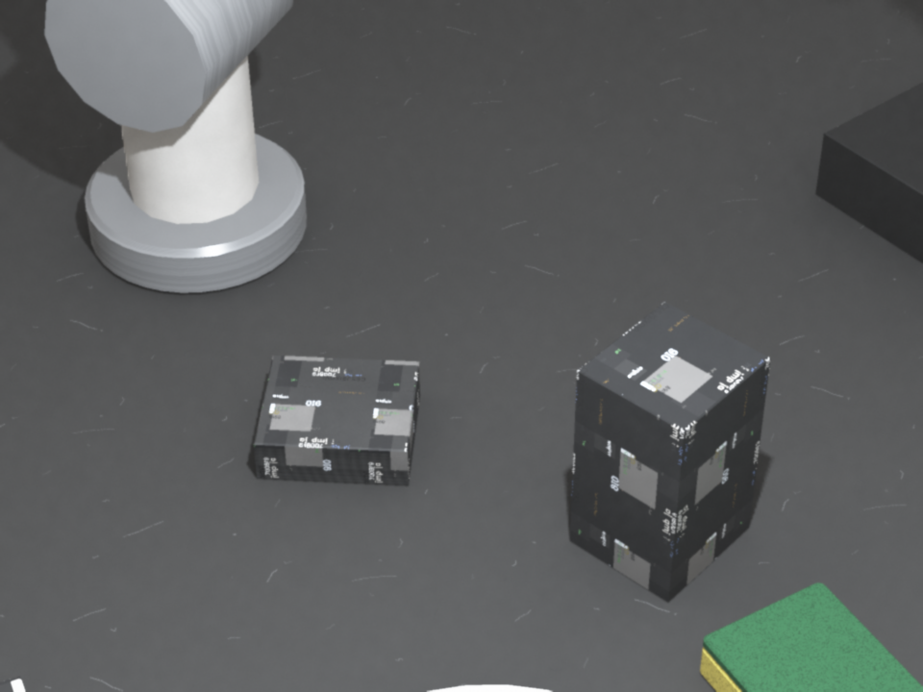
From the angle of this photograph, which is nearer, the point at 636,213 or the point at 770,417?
the point at 770,417

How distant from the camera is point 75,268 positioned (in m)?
1.26

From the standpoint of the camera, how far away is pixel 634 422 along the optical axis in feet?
3.25

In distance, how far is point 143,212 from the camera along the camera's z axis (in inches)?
49.05

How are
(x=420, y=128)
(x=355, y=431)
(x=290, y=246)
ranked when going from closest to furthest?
(x=355, y=431), (x=290, y=246), (x=420, y=128)

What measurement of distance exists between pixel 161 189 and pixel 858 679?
517 mm

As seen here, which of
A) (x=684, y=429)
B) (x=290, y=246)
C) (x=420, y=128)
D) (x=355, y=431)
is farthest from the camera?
(x=420, y=128)

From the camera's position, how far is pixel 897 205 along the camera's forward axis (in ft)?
4.12

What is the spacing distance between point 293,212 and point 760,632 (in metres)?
0.42

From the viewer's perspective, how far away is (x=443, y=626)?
3.407ft

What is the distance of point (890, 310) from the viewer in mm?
1225

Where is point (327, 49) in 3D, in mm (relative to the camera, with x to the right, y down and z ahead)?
(-96, -213, 1447)

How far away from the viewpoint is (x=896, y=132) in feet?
4.20

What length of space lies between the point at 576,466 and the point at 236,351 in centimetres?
25.6

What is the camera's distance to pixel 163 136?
1.20 meters

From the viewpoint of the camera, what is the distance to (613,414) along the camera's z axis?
1.00m

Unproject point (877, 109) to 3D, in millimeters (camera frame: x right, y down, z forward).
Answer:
(268, -153, 1300)

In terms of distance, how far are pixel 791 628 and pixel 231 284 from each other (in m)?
0.43

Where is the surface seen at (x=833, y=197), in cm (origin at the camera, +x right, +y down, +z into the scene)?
(24.0, -9.6, 130.0)

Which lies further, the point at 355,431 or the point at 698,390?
the point at 355,431

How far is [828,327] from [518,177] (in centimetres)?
23.9

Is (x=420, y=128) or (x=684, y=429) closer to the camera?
(x=684, y=429)

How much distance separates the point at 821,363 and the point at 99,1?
0.47m
